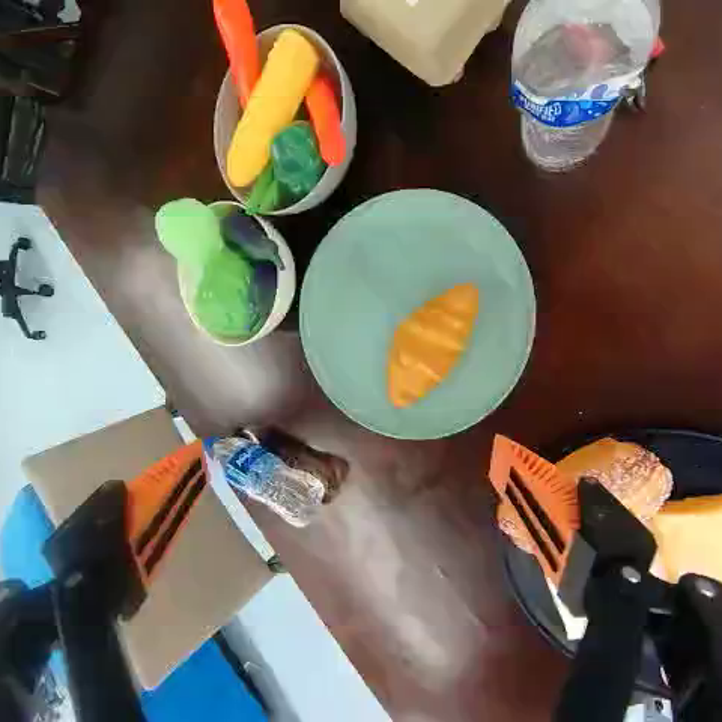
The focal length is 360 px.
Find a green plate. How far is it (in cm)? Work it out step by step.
Pixel: (405, 247)
Opposite edges: (417, 190), (417, 438)
Apparent size = 438 − 190 = 248 px
Physical size ≈ 25.3 cm
Depth = focal length × physical size / apparent size = 360 × 25.3 / 248 = 36.7 cm
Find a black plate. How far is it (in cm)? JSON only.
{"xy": [710, 465], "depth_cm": 28.9}
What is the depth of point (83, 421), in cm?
222.0
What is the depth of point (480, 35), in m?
0.292
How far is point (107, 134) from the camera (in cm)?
56.7
